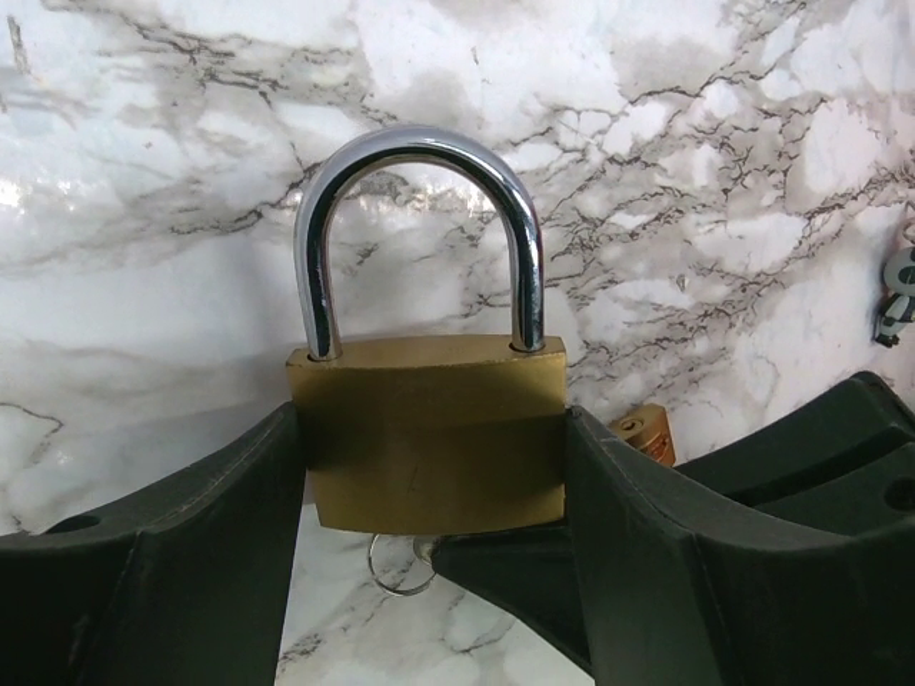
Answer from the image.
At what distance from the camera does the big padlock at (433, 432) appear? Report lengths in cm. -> 13.4 centimeters.
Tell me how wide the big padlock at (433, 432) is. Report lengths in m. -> 0.055 meters.
